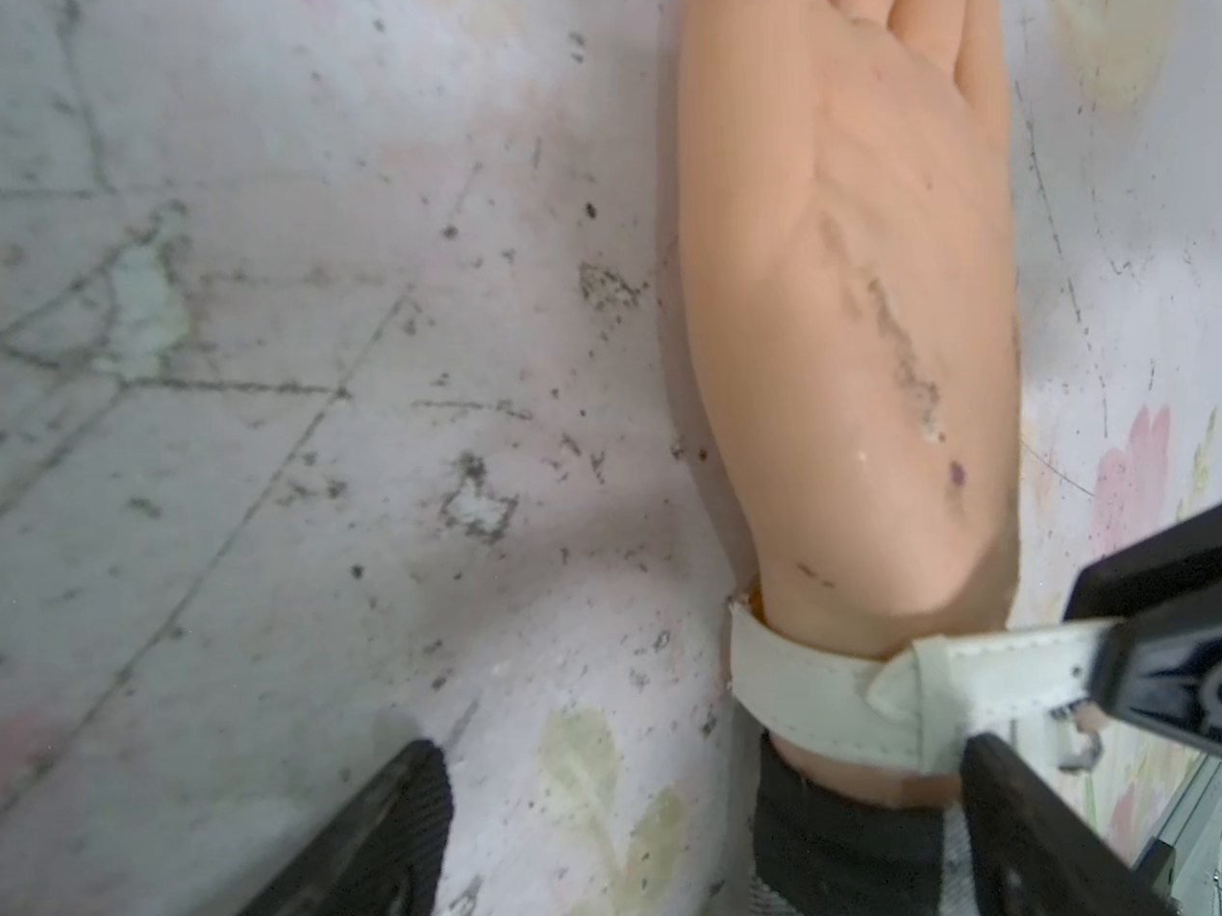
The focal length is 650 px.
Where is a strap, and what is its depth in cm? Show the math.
Position in the image: (899, 711)
Opposite edges: (732, 680), (1084, 699)
Apparent size = √((1084 - 732)² + (699 - 680)²) = 353 px
True size ≈ 5.4 cm
Depth = focal length × true size / apparent size = 650 × 5.4 / 353 = 9.9 cm
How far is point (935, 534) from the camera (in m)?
0.099
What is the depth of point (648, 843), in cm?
12.6
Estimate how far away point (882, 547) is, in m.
0.096
